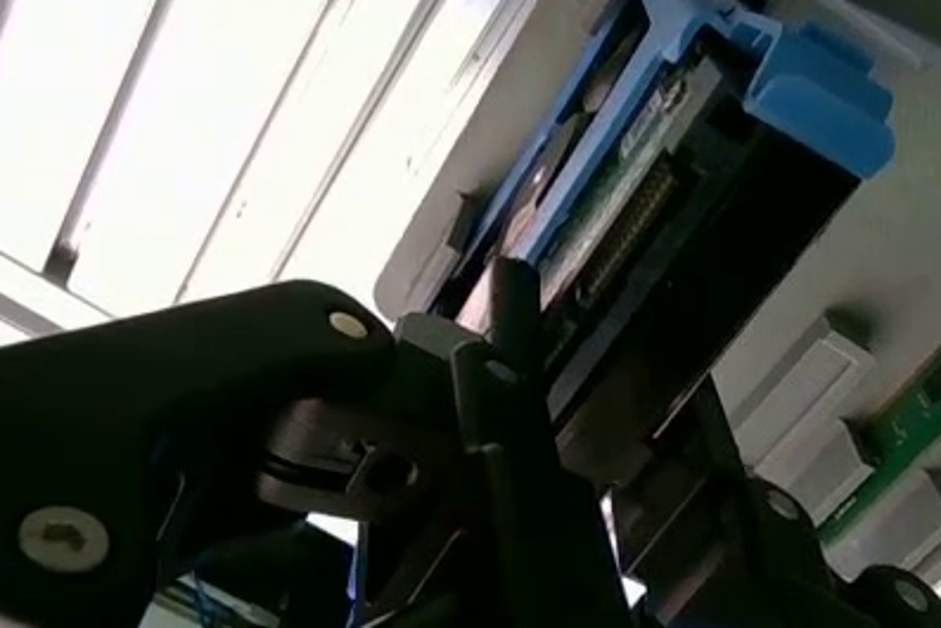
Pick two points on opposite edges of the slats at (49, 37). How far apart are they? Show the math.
True span ≈ 3.4 cm
Edge pixels: (5, 21), (125, 65)
Span in pixels = √((125 − 5)² + (65 − 21)²) = 128 px
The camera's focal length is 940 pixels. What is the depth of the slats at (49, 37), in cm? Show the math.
Distance = focal length × true span ÷ span in pixels = 940 × 3.4 ÷ 128 = 25.0 cm
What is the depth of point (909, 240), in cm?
26.4
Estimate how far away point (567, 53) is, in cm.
24.5
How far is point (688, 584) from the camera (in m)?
0.126
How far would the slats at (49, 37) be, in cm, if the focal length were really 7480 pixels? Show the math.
Distance = focal length × true span ÷ span in pixels = 7480 × 3.4 ÷ 128 = 198.7 cm
